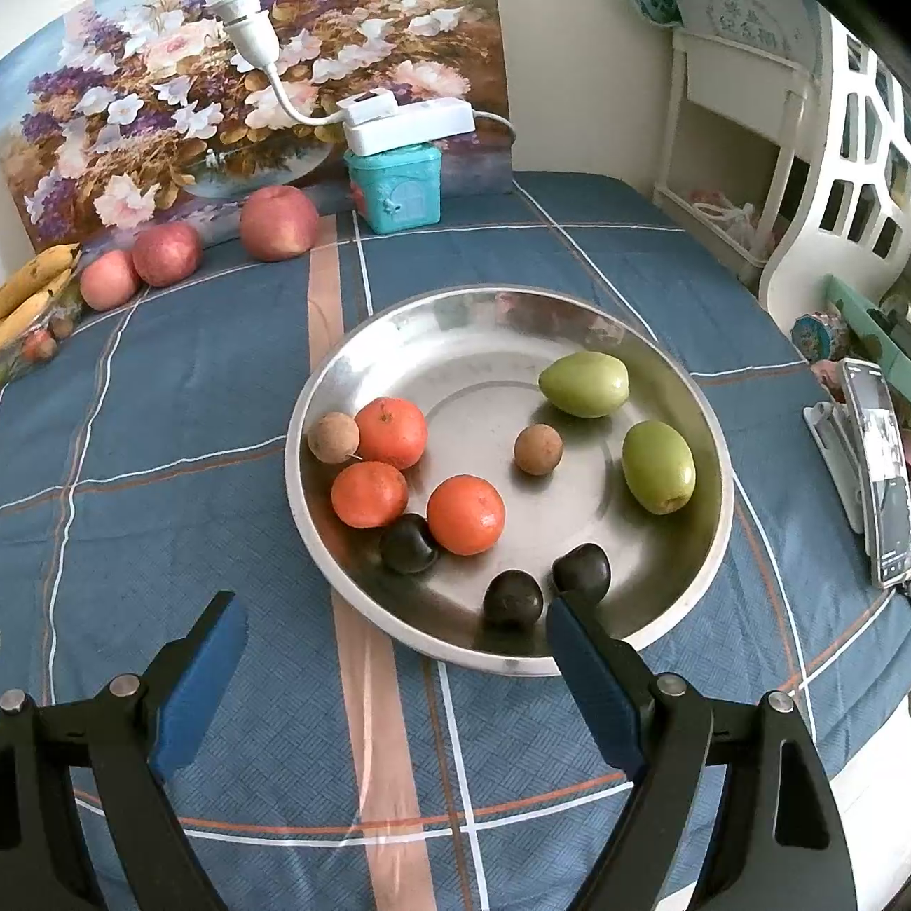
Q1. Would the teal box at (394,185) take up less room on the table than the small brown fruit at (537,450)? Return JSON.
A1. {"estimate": "no"}

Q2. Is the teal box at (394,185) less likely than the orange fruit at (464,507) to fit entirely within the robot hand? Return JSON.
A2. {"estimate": "yes"}

